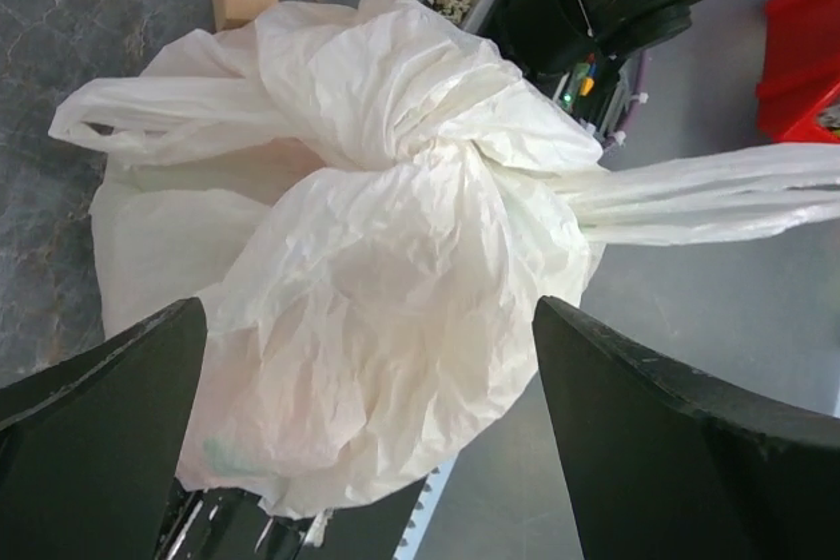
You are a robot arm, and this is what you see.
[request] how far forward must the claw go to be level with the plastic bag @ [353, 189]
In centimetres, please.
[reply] Approx. 4.2 centimetres
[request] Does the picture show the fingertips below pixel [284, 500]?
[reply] No
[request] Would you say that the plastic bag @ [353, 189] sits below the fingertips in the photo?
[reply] No
